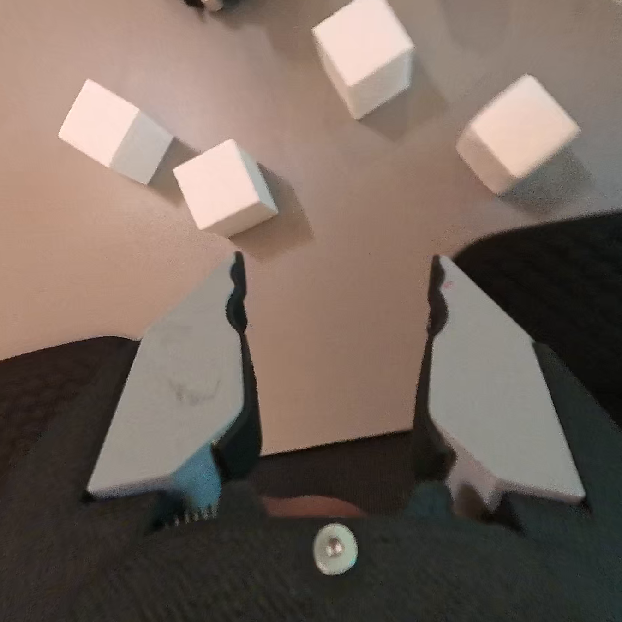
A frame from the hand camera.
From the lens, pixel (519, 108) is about 0.221 metres away.
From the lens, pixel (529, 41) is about 0.259 metres away.
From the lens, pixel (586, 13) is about 0.250 metres away.
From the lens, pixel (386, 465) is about 0.299 metres away.
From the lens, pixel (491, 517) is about 0.064 metres away.
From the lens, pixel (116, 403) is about 0.079 metres away.
